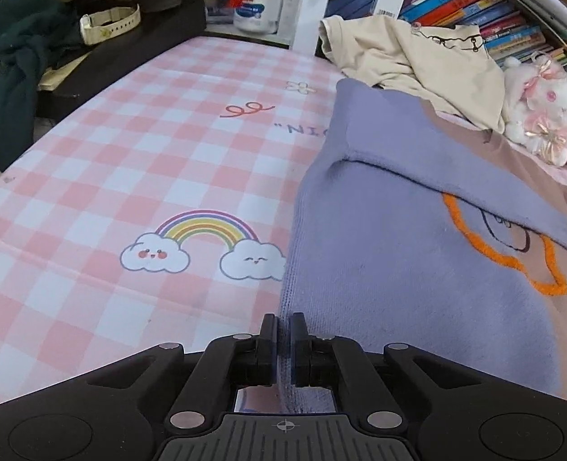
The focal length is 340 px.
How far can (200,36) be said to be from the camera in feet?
1.60

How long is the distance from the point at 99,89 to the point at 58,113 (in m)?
0.06

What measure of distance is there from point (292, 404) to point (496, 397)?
93 mm

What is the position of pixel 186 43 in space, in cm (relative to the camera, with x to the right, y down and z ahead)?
(-15.0, -28.9, 44.9)

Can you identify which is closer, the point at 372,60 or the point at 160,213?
the point at 160,213

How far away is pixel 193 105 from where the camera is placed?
30.8cm

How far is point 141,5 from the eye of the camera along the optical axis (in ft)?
1.23

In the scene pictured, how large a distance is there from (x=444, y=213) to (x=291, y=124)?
6.41 inches

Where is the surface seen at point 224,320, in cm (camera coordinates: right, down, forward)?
(-3.0, 4.5, 16.5)

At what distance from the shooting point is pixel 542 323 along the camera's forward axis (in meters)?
0.17

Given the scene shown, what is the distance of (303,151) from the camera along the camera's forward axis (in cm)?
28.2

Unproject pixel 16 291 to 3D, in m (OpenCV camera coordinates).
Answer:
(-0.152, 0.033, 0.145)

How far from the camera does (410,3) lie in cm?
45.2

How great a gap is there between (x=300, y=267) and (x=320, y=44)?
442 mm

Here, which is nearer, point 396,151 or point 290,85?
point 396,151

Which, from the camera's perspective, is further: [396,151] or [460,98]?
[460,98]

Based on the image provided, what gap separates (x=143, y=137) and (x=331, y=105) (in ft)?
0.69

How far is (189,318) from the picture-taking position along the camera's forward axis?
6.35 inches

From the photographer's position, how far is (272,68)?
16.38 inches

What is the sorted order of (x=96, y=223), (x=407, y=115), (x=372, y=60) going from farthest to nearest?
(x=372, y=60)
(x=407, y=115)
(x=96, y=223)

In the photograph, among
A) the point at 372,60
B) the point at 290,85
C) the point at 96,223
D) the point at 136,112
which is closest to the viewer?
the point at 96,223

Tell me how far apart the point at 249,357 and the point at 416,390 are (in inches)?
1.88

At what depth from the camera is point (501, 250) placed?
22.9 cm
